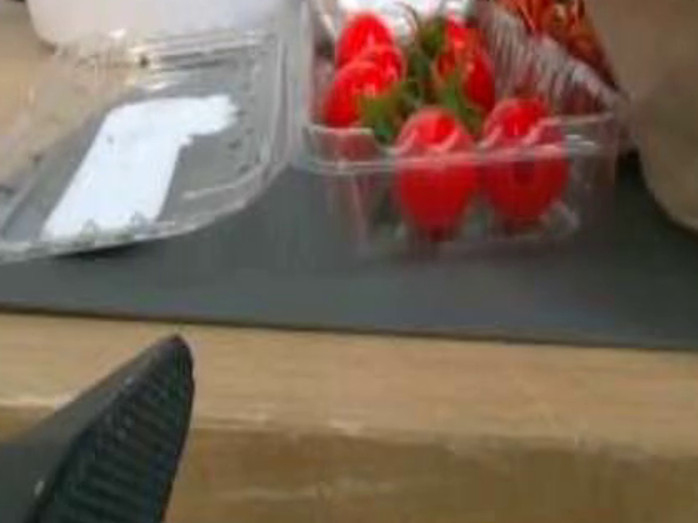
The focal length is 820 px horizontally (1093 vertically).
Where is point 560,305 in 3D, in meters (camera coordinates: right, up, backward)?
(0.056, -0.009, -0.209)

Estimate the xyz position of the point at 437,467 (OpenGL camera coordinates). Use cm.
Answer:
(1.9, -3.2, -16.9)

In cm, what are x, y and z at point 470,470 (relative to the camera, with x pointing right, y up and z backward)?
(2.6, -3.3, -16.8)

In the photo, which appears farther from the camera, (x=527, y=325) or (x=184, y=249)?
(x=184, y=249)

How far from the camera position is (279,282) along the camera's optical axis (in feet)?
0.73

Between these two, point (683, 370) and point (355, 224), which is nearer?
point (683, 370)

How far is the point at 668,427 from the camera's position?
167 mm

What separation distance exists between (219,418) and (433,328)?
0.181 ft

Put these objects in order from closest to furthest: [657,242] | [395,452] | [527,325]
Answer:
[395,452] < [527,325] < [657,242]

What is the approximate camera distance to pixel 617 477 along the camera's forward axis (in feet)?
0.54

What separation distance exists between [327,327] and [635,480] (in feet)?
0.26

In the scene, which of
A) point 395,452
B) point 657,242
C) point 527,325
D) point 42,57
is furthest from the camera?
point 42,57

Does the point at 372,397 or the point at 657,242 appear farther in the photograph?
the point at 657,242

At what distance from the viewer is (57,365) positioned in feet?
0.65

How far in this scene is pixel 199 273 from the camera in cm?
22.9

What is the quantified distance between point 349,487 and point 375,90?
14.2 centimetres

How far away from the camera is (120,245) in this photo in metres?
0.24

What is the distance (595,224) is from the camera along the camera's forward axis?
0.25m

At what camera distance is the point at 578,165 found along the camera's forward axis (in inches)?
8.82

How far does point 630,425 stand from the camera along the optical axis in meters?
0.17

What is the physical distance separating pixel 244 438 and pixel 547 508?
6.5cm

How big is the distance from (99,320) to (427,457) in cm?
9.2

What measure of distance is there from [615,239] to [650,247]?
0.037 feet
